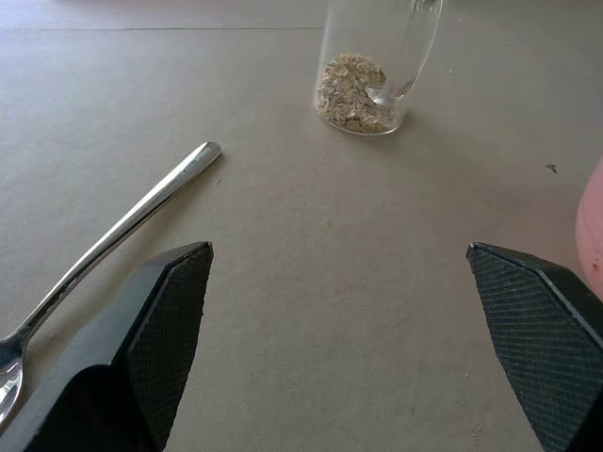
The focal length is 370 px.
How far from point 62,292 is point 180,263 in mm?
87

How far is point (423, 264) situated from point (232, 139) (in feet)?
0.414

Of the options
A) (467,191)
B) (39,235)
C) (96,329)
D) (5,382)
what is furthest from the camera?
(467,191)

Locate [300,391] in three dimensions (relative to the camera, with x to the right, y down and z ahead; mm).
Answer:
(-1, 57, 130)

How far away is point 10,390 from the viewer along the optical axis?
0.118 meters

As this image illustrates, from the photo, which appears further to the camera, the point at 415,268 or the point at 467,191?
the point at 467,191

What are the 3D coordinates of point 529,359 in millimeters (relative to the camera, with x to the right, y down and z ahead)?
(46, 26, 75)

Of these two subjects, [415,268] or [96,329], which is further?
[415,268]

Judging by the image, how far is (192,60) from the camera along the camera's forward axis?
0.890ft

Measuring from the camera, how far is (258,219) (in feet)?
0.585

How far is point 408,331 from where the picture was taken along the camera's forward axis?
0.493 ft

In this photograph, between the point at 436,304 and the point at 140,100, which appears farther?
the point at 140,100

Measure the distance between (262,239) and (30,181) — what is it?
0.115m

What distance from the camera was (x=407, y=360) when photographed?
0.142 meters

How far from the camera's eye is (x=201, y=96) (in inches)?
9.51

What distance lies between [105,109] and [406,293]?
0.199 m

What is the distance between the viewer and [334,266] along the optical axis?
0.167 meters

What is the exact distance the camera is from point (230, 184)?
0.191 meters

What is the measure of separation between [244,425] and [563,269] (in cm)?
10.2

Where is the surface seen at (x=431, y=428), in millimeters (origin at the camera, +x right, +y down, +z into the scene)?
(44, 69, 127)

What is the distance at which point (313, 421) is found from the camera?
0.406 ft

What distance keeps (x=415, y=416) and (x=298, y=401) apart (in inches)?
1.63

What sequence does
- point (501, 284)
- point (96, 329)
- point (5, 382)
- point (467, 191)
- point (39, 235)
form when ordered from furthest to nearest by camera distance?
point (467, 191) > point (39, 235) > point (5, 382) > point (501, 284) > point (96, 329)
